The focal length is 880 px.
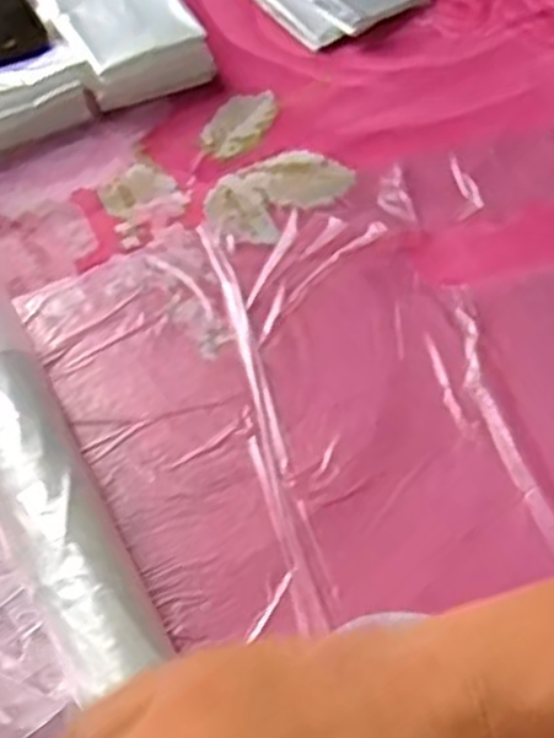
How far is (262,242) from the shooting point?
0.454m

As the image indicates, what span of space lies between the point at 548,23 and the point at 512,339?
0.219 meters

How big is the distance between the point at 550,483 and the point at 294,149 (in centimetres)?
22.4

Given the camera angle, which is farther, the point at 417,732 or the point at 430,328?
the point at 430,328

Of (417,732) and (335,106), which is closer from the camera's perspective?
(417,732)

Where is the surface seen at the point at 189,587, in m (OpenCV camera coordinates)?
(-0.036, 0.089, 0.353)

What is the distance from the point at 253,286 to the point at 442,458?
0.410ft

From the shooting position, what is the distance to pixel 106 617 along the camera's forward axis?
30.8cm

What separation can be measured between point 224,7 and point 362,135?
125 millimetres

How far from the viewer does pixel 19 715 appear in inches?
12.48

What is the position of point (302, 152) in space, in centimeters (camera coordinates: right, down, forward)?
(1.3, -11.0, 48.6)

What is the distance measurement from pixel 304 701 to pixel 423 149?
34.3 centimetres

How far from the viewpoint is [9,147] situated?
484 mm

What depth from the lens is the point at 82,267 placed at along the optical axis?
44.5cm

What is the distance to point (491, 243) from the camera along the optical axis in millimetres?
448

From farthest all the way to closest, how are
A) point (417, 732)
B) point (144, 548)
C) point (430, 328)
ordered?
1. point (430, 328)
2. point (144, 548)
3. point (417, 732)

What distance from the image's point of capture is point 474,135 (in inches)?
19.27

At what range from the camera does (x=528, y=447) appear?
0.386m

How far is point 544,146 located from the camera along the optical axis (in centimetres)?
48.5

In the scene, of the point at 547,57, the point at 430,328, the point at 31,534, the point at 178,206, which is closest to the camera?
the point at 31,534

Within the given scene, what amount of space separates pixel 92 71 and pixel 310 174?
0.415ft

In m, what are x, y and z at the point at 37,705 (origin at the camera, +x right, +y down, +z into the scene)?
(-0.092, 0.129, 0.321)

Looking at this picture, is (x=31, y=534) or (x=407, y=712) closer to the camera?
(x=407, y=712)
